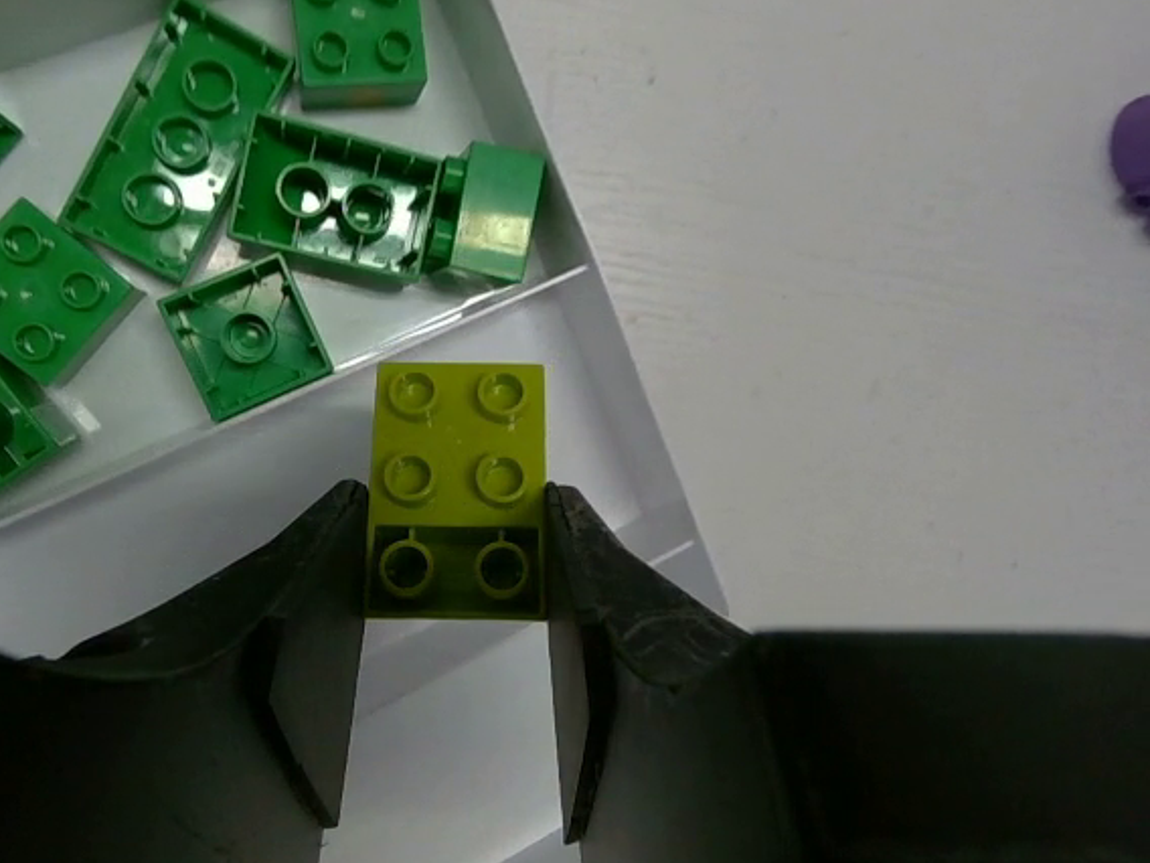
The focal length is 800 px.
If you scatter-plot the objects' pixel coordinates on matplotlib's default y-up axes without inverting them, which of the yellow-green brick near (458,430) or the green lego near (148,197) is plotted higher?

the yellow-green brick

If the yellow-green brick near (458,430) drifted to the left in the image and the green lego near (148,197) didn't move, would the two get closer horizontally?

yes

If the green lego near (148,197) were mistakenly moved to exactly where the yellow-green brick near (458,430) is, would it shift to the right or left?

right

